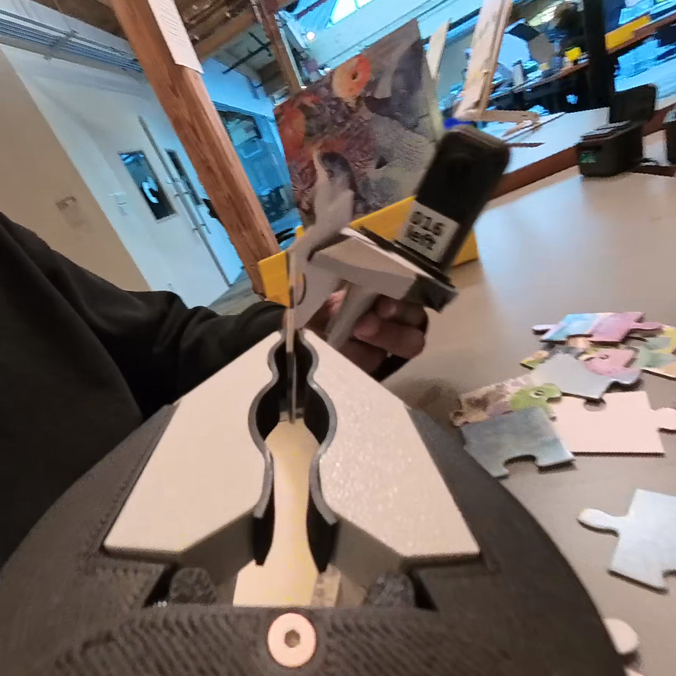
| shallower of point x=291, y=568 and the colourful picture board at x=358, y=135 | Point x=291, y=568 |
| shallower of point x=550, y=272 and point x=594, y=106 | Point x=550, y=272 |
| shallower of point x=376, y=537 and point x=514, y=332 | Point x=376, y=537 |
